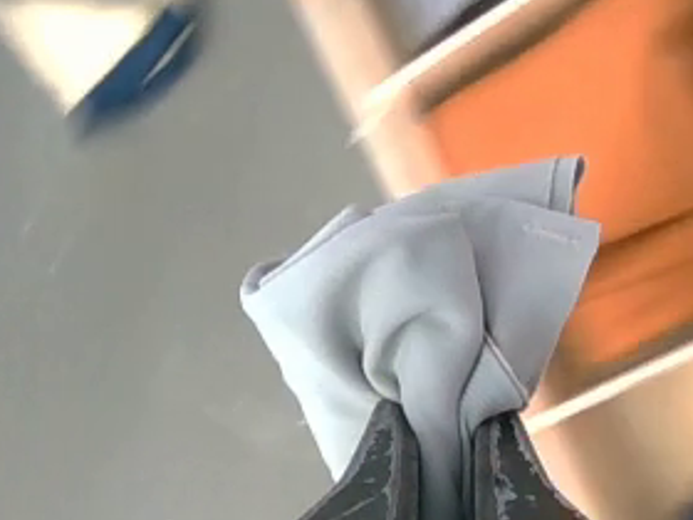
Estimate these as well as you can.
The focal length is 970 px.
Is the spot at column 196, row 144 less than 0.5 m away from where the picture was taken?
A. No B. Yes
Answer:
B
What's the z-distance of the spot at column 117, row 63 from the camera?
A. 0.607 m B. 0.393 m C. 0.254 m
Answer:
B
